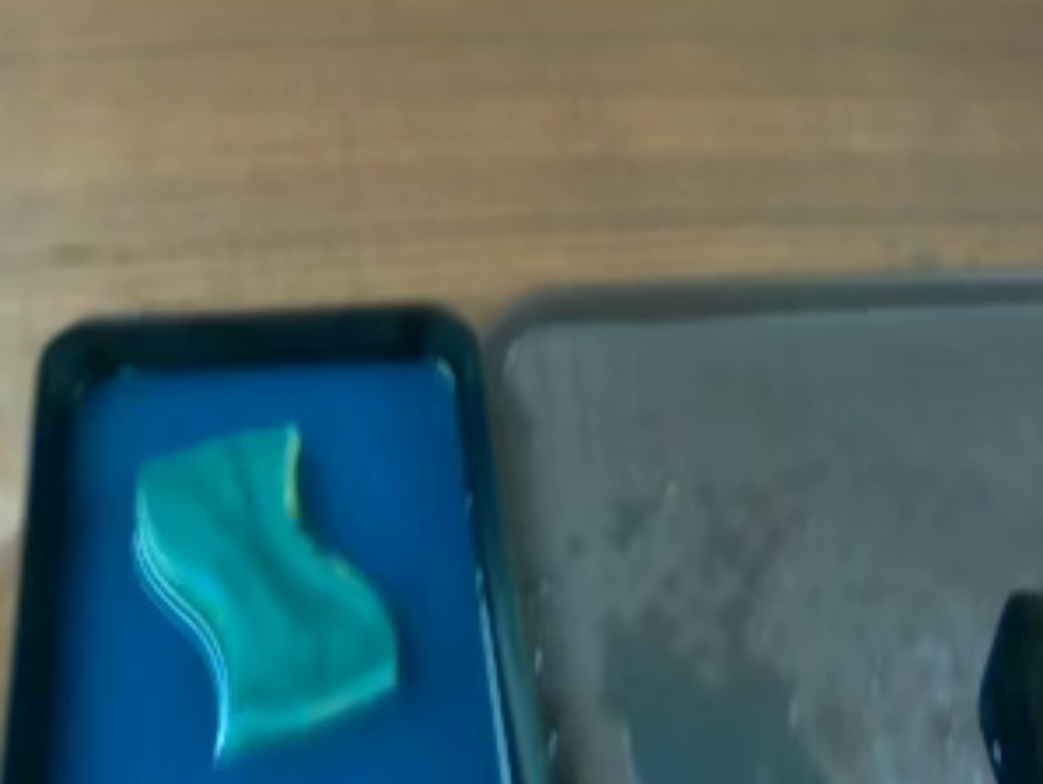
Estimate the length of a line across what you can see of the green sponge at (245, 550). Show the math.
Real size: about 11.7 cm
Edge pixels: (202, 446), (319, 727)
Size in pixels = sqrt((319 - 202)^2 + (727 - 446)^2) = 304 px
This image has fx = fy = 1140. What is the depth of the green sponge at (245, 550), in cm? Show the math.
Depth = focal length * real size / size in pixels = 1140 * 11.7 / 304 = 43.9 cm
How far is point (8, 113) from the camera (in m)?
0.606
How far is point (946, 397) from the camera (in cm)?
53.2
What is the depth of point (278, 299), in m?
0.547
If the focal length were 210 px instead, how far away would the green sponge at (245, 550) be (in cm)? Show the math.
Depth = focal length * real size / size in pixels = 210 * 11.7 / 304 = 8.1 cm
